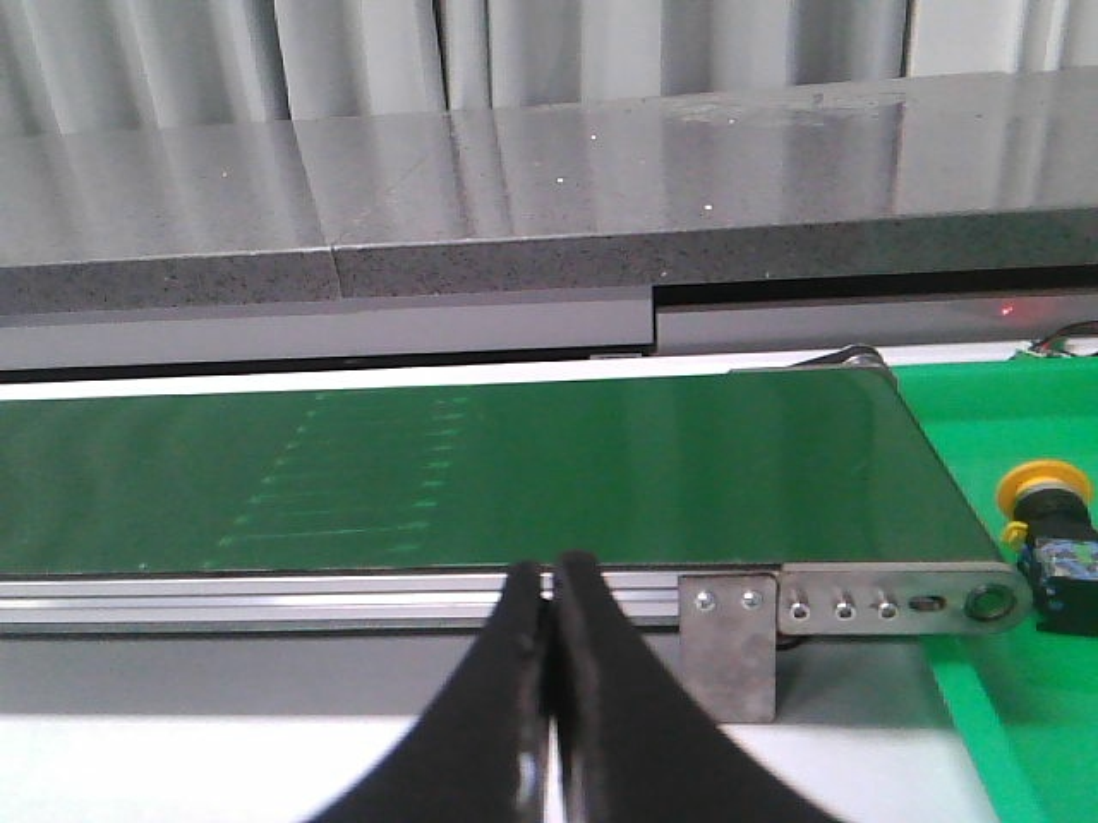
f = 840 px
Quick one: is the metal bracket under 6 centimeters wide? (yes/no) Yes.
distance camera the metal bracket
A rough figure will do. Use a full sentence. The metal bracket appears at a camera distance of 30 centimeters.
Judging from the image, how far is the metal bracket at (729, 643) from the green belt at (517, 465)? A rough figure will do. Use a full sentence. Measured in 3D, the distance from the metal bracket to the green belt is 12 centimeters.
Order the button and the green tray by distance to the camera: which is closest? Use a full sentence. Looking at the button and the green tray, the camera sits closer to the green tray.
